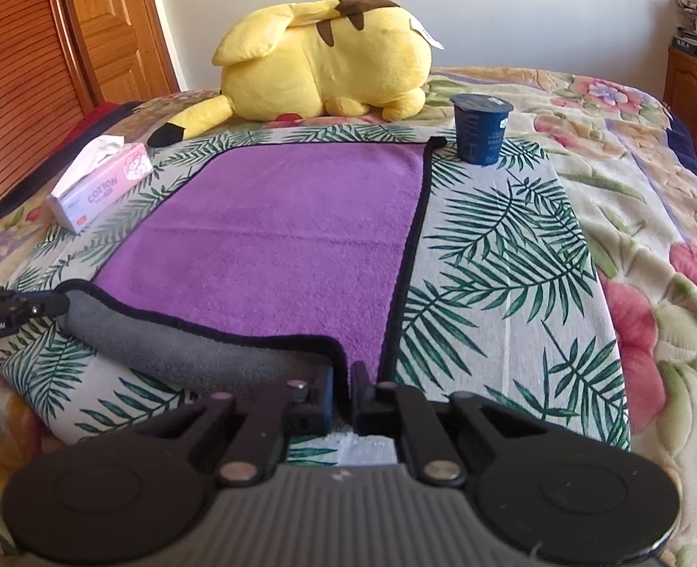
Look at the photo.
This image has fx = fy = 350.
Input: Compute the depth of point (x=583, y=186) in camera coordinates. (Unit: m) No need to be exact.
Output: 0.33m
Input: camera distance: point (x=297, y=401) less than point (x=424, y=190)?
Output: Yes
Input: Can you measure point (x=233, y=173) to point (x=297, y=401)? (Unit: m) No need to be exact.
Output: 0.34m
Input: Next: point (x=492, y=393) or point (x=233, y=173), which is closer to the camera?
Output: Point (x=492, y=393)
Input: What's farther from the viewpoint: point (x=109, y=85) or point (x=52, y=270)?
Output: Point (x=109, y=85)
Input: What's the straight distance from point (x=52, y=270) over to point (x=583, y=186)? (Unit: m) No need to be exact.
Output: 0.64m
